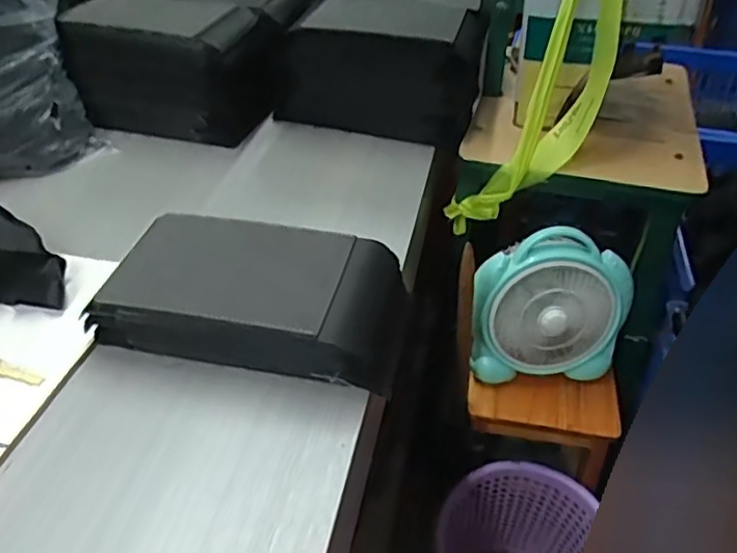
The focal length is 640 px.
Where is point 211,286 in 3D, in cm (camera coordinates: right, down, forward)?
(-14.1, 0.9, 57.7)

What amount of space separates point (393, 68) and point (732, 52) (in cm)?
166.0

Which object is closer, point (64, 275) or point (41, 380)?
point (41, 380)

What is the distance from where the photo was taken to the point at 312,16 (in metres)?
1.03

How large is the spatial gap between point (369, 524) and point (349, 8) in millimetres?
821

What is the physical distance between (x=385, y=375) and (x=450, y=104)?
445mm

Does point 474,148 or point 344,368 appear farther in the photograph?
point 474,148

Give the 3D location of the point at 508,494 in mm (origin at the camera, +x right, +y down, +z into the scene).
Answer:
(230, 356, 1054)

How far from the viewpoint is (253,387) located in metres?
0.60

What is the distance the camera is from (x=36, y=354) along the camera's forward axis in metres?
0.62

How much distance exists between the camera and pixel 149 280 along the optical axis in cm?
57.8

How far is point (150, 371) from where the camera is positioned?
0.62 m

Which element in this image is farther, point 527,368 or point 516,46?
point 516,46

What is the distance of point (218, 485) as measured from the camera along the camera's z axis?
525mm

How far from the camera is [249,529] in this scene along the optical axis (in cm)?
49.5

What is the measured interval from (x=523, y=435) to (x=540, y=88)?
0.51 metres

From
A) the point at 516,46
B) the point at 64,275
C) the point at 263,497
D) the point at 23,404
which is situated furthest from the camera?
the point at 516,46

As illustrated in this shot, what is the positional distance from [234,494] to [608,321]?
0.64 meters

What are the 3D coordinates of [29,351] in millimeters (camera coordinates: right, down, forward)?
(-328, 73, 623)

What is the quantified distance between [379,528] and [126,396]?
1.975ft

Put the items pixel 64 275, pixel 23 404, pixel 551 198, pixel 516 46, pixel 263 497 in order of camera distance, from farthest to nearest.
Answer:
pixel 516 46 > pixel 551 198 > pixel 64 275 > pixel 23 404 > pixel 263 497

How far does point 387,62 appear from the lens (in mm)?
847

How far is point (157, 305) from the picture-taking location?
0.58 metres
